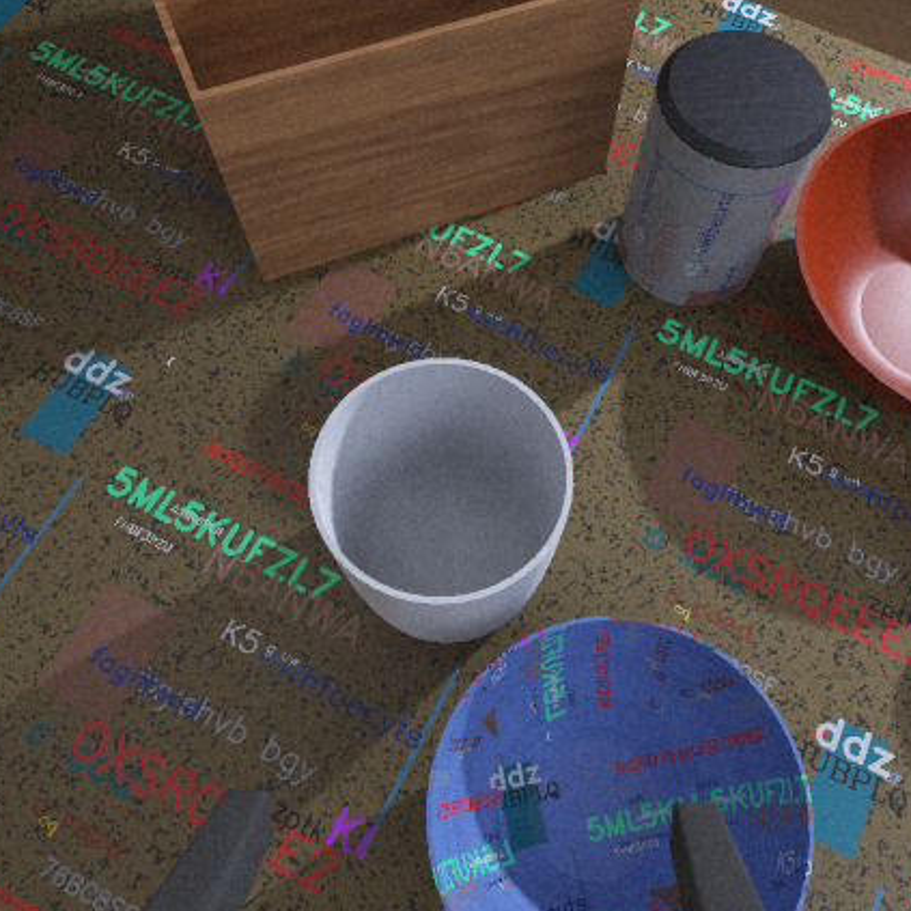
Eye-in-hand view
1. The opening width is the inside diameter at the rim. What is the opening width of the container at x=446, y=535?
Approximately 88 millimeters
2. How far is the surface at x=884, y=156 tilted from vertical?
Approximately 28°
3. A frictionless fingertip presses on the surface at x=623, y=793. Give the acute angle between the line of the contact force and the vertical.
Approximately 0°
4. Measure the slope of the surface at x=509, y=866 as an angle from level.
Approximately 46°
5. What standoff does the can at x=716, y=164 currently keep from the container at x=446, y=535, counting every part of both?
Approximately 123 millimeters
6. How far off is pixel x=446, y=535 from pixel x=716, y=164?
Approximately 192 millimeters
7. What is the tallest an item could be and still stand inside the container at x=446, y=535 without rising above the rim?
Approximately 85 millimeters
